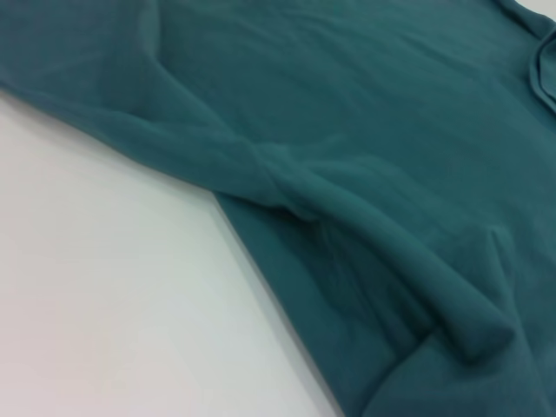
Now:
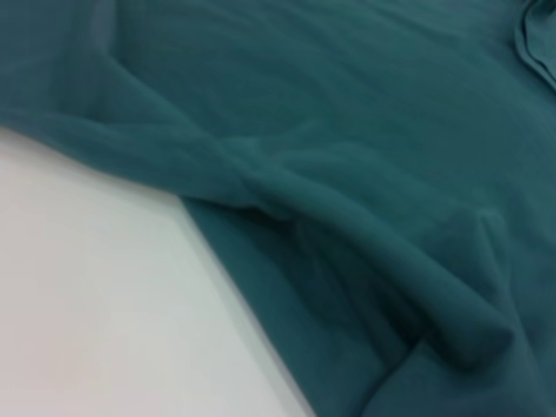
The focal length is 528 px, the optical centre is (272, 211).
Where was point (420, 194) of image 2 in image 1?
[434, 207]
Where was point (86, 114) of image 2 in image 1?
[132, 111]
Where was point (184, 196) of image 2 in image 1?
[218, 192]
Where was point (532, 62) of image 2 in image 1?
[544, 96]
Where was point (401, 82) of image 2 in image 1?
[422, 106]
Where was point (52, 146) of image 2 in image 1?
[101, 137]
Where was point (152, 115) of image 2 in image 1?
[193, 117]
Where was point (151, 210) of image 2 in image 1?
[189, 202]
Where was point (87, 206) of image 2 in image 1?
[131, 193]
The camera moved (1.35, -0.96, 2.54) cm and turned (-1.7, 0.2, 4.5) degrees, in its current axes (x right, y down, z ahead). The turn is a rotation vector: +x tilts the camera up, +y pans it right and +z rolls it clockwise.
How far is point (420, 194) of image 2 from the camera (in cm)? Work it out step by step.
Same point in image 1: (434, 207)
Lens distortion: small
With the camera's turn undone = (434, 207) rotated by (1.7, -0.2, -4.5) degrees = (431, 179)
Disparity in y = 179 - 194 = -15 px
Pixels from centre = 179 - 211 = -32 px
Depth = (focal length · move down - pixels from centre · move ahead) / disparity = (528 · (-0.96) - (-32) · 2.54) / (-15) = (-506.88 - (-81.28)) / (-15) = -425.6 / (-15) = 28.4 cm
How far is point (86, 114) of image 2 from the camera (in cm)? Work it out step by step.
Same point in image 1: (132, 111)
Lens distortion: small
With the camera's turn undone = (132, 111) rotated by (1.7, -0.2, -4.5) degrees = (121, 106)
Disparity in x = 121 - 86 = 35 px
Pixels from centre = 121 - 272 = -151 px
Depth = (focal length · move right - pixels from centre · move ahead) / disparity = (528 · 1.35 - (-151) · 2.54) / 35 = (712.8 - (-383.54)) / 35 = 1096.34 / 35 = 31.3 cm
